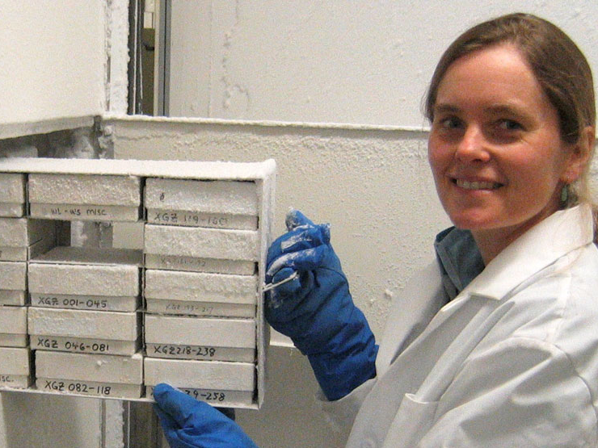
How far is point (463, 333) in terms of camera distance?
3.41 ft

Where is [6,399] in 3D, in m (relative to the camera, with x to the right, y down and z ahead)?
(-0.48, 0.29, 1.18)

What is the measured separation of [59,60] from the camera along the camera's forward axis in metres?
1.41

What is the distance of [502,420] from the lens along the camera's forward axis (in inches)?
36.0

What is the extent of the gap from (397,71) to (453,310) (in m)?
0.84

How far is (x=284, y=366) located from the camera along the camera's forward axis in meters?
1.72

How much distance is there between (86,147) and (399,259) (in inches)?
29.9

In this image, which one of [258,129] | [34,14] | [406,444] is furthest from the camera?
[258,129]

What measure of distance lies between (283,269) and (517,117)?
436 mm

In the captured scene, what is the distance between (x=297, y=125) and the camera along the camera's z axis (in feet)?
5.34

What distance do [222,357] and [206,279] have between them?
0.14m

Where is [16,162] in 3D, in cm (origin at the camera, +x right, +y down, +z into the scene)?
(-47, -10, 118)

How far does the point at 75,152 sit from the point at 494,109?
3.26 ft

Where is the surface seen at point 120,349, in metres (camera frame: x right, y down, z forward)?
(-0.29, 0.20, 1.17)

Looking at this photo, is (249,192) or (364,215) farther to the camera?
(364,215)

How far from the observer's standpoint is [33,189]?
112 cm

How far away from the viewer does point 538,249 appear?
1060mm

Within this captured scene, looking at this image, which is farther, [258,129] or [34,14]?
[258,129]

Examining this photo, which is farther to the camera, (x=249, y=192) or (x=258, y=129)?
(x=258, y=129)

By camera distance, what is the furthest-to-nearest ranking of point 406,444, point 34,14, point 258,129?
point 258,129
point 34,14
point 406,444

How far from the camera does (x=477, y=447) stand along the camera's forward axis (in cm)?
93

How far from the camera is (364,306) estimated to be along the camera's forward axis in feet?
5.58

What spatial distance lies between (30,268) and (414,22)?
1.09 metres
